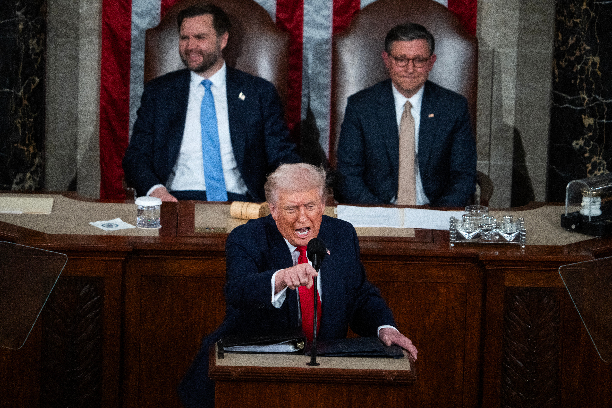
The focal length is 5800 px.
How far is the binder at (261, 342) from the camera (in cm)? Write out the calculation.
Edge pixels: (218, 349), (306, 339)
Physical span ~ 29.3 cm
Span in pixels = sqrt((306 - 218)**2 + (349 - 339)**2) = 89 px
Depth = focal length * physical span / span in pixels = 5800 * 29.3 / 89 = 1909.4 cm
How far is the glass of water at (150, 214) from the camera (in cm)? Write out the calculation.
Edge pixels: (148, 196), (148, 229)
Physical span ~ 11.5 cm
Span in pixels = 229 - 196 = 33 px
Depth = focal length * physical span / span in pixels = 5800 * 11.5 / 33 = 2021.2 cm
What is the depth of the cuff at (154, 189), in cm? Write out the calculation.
Edge pixels: (145, 195), (164, 186)
Physical span ~ 7.7 cm
Span in pixels = sqrt((164 - 145)**2 + (195 - 186)**2) = 21 px
Depth = focal length * physical span / span in pixels = 5800 * 7.7 / 21 = 2126.7 cm
